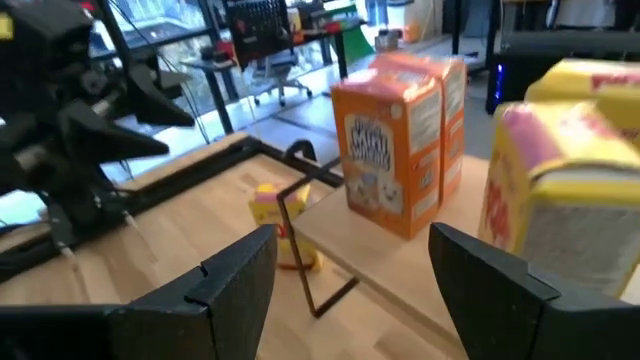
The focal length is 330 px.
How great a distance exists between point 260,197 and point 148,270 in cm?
25.3

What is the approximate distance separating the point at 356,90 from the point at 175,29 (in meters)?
3.90

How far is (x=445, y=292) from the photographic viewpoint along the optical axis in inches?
3.66

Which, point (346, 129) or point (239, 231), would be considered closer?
point (346, 129)

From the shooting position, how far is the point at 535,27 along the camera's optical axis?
2710mm

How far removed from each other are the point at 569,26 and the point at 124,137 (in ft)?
11.68

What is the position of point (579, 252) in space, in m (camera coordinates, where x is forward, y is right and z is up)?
(0.118, 0.093, -0.027)

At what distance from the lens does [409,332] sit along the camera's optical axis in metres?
0.35

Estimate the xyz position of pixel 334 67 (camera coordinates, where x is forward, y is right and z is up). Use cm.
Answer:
(433.7, 11.4, 151.1)

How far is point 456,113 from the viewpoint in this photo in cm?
26.3

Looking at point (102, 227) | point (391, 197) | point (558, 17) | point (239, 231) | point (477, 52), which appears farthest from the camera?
point (477, 52)

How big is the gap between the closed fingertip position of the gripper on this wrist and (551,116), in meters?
0.10

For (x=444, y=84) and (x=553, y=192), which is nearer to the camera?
(x=553, y=192)

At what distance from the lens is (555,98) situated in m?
0.18

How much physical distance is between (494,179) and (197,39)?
13.103 ft

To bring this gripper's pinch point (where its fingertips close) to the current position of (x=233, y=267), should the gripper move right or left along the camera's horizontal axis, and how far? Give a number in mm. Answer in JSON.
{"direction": "left", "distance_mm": 32}

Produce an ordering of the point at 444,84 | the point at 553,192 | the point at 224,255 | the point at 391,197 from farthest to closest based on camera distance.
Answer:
the point at 391,197 > the point at 444,84 > the point at 553,192 > the point at 224,255

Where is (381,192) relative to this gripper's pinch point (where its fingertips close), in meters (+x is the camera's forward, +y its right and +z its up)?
(0.152, 0.034, 0.009)

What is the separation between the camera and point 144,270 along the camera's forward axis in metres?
0.50

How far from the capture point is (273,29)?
237.4 cm

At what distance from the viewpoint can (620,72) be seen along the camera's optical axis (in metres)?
0.17

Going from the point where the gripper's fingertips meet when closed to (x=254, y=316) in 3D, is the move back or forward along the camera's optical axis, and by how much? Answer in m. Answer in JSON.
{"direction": "back", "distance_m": 0.026}

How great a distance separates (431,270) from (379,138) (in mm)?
104

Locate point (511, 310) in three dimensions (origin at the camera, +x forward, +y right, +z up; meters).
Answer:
(0.065, 0.037, -0.026)

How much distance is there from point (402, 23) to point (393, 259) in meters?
5.39

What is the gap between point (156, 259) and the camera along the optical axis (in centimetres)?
51.9

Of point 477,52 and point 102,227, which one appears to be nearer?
point 102,227
